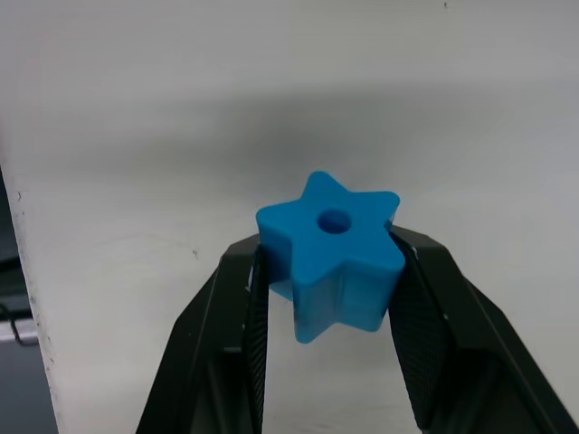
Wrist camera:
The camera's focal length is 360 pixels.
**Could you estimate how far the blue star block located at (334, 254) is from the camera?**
0.075 metres

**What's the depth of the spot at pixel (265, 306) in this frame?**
0.081 metres

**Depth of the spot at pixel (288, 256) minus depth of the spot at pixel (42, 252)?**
-0.027 metres

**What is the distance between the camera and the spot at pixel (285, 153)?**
0.115 metres

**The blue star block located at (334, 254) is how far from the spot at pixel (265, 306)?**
0.020 metres

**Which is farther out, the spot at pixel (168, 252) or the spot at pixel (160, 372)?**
the spot at pixel (168, 252)

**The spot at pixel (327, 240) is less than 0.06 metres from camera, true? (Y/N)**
N

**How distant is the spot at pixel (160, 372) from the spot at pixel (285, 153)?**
0.075 metres

